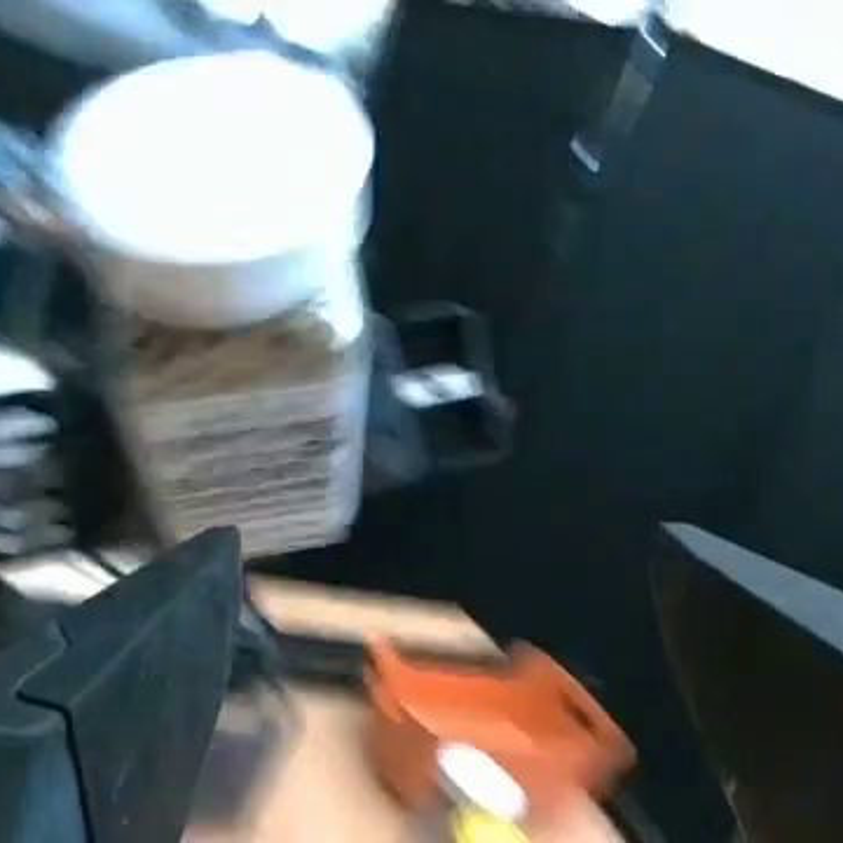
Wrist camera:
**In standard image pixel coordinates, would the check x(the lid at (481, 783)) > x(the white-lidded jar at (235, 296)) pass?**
yes

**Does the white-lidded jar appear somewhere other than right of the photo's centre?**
yes

